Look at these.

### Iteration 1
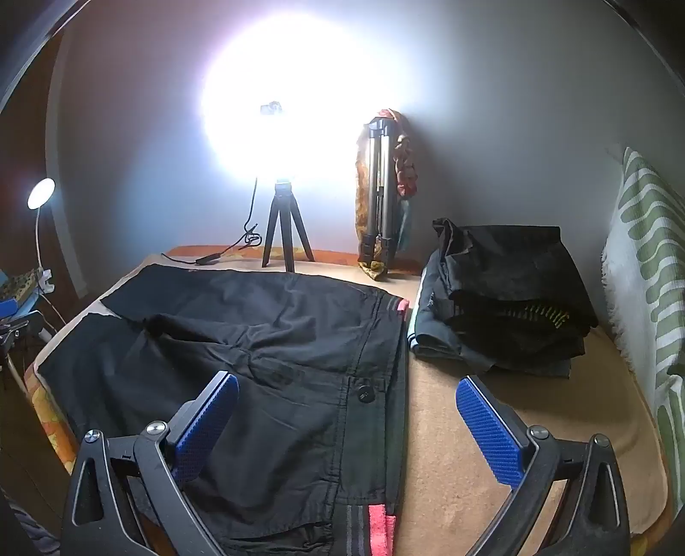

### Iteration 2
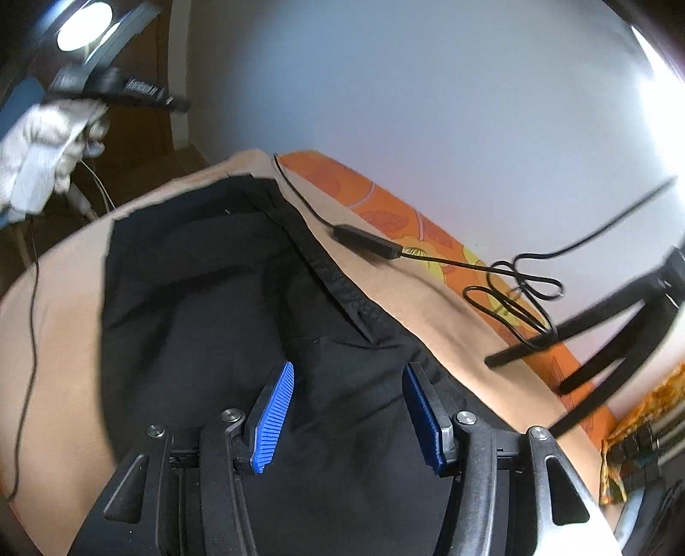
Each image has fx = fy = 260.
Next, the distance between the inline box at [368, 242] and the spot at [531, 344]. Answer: 0.163 m
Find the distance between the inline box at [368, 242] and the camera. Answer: 0.237 m
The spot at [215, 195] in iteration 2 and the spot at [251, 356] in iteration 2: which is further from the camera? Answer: The spot at [215, 195] in iteration 2
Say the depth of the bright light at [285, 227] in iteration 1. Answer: 0.480 m
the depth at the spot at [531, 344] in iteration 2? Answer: 0.159 m
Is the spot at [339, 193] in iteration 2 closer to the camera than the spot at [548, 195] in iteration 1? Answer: Yes
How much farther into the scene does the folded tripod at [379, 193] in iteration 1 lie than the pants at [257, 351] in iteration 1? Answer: 0.167 m
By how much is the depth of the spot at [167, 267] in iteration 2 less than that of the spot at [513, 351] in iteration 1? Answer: 0.074 m
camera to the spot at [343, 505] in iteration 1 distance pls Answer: 0.164 m
